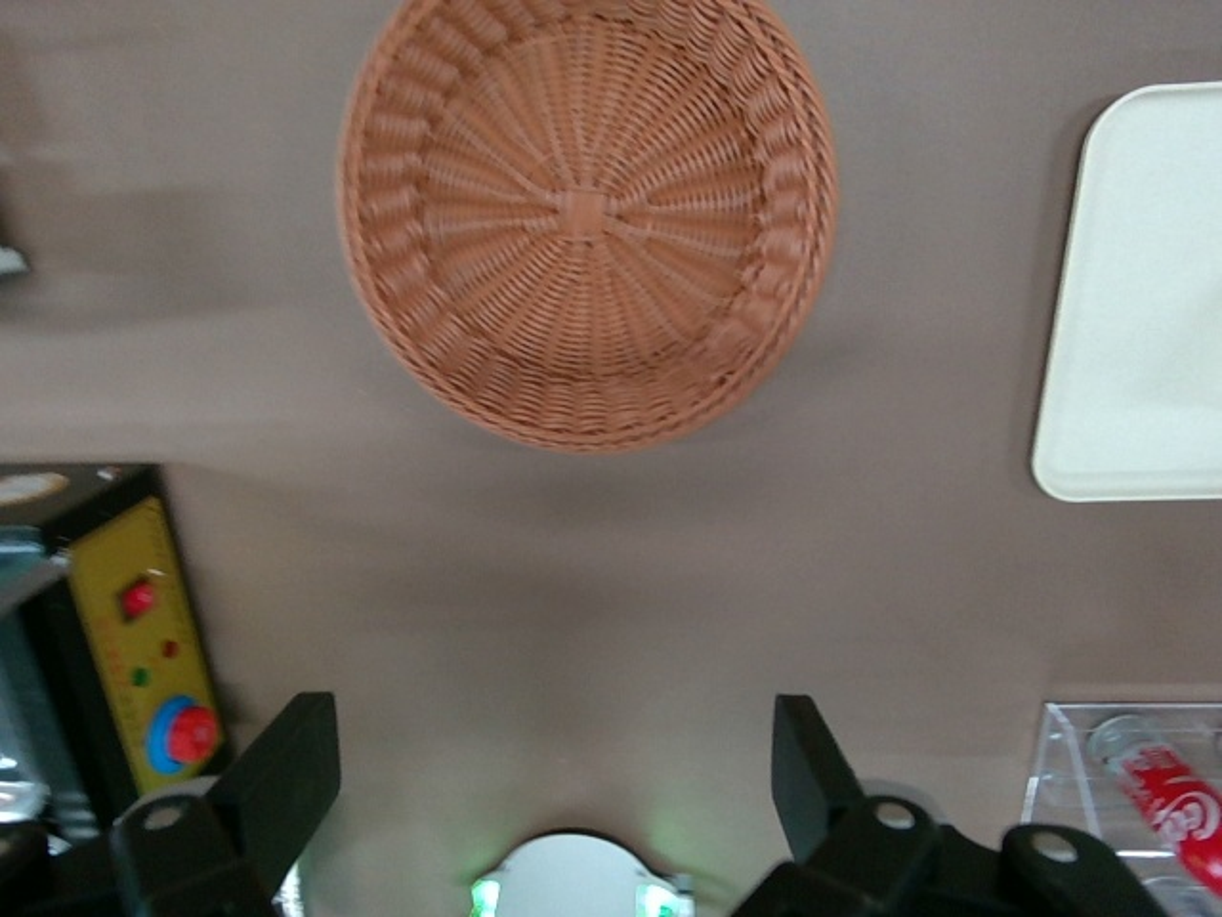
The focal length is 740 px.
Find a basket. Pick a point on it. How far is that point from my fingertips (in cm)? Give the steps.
Where the fingertips would meet: at (561, 705), depth ~ 16.3 cm
Basket: at (587, 186), depth ~ 46.8 cm
Ahead = object depth - fingertip depth = 46.8 - 16.3 = 30.5 cm
Right of the fingertips ~ -0.6 cm
Down from the fingertips ~ -23.1 cm
Straight-line distance = sqrt(ahead**2 + right**2 + down**2) = sqrt(30.5**2 + (-0.6)**2 + (-23.1)**2) = 38.3 cm
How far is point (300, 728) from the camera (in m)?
0.131
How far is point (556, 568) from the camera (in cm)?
58.1
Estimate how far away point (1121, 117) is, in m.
0.445
